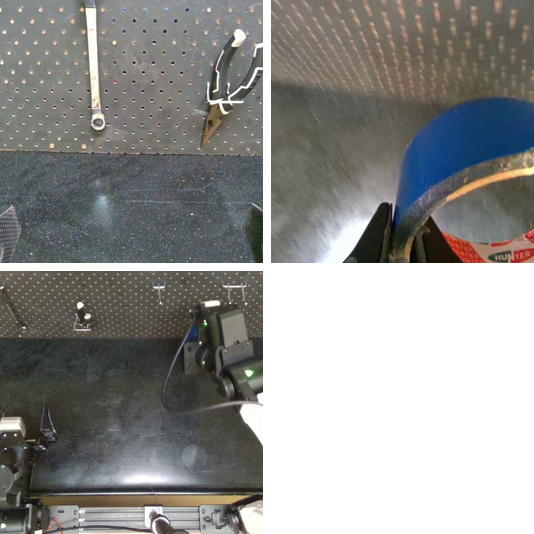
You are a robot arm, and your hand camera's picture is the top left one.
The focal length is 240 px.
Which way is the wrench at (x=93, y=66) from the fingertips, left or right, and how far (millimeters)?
61 millimeters left
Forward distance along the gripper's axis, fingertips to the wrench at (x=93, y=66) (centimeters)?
about 24.6 centimeters
